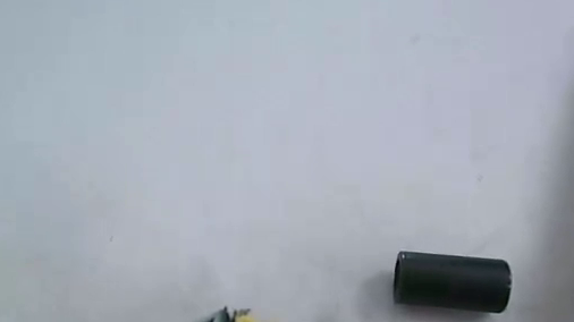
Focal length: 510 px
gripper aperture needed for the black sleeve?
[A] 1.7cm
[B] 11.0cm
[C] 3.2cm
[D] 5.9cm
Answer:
A
